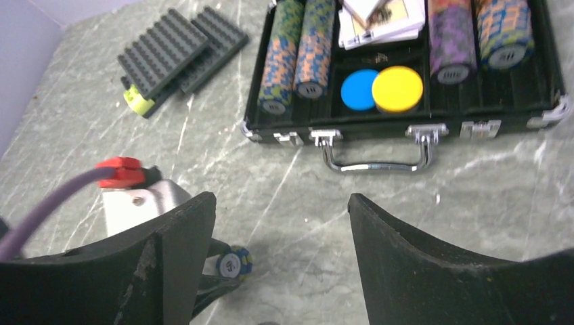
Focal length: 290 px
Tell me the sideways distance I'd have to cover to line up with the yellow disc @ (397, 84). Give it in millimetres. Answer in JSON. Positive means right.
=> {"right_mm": 114}
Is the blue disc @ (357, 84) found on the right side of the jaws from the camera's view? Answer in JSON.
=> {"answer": true}
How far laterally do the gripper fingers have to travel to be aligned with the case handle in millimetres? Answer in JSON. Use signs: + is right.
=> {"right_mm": 126}
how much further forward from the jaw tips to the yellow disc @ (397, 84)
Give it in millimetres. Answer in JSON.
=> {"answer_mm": 175}
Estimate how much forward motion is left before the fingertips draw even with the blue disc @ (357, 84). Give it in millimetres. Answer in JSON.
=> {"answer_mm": 199}
